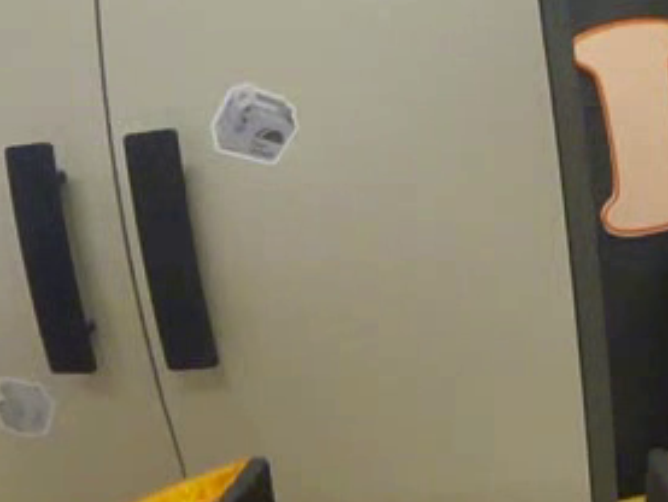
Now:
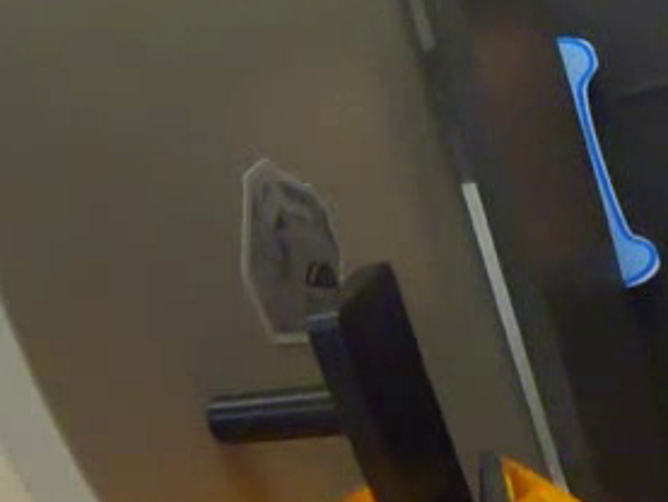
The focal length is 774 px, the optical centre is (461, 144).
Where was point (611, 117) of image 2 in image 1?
hidden
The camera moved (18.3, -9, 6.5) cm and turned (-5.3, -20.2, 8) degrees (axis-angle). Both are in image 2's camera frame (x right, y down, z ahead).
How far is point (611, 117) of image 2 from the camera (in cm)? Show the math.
Same point in image 1: hidden, so can't triangulate
Estimated depth ≈ 86.6 cm
